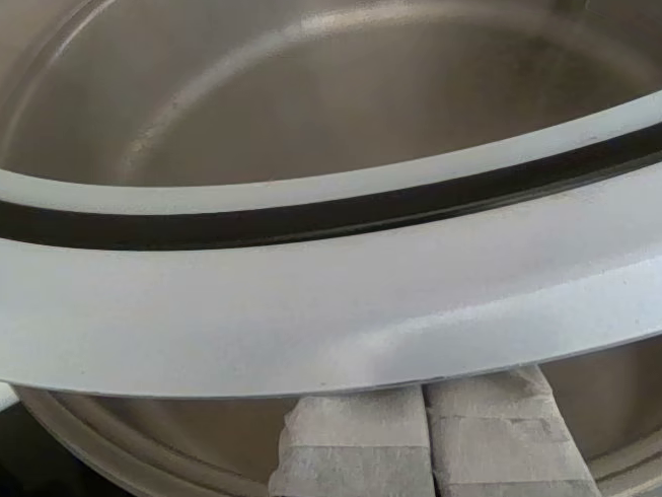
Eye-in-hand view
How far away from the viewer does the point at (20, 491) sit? 28.9 cm.
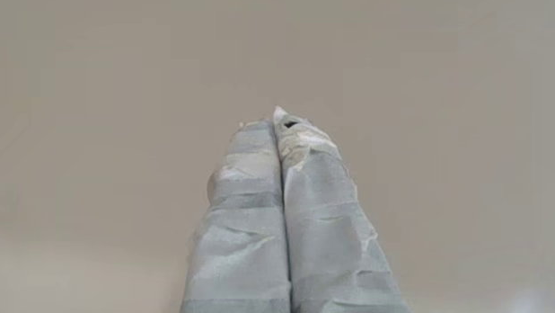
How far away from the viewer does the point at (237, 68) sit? 23.0 cm.
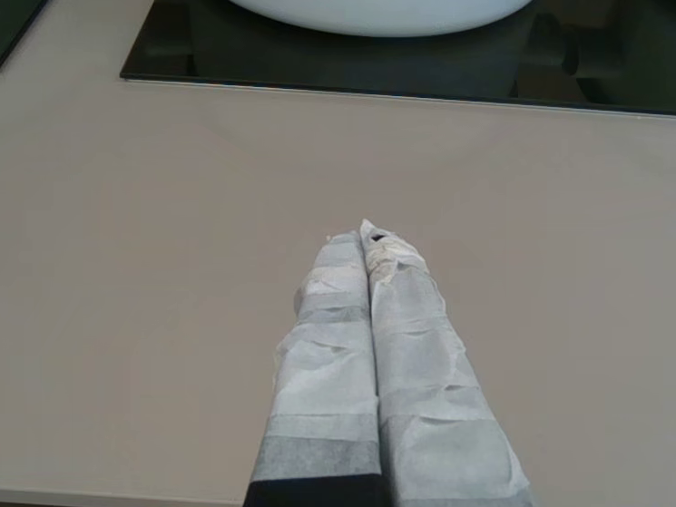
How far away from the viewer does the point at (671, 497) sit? 22.7 cm.
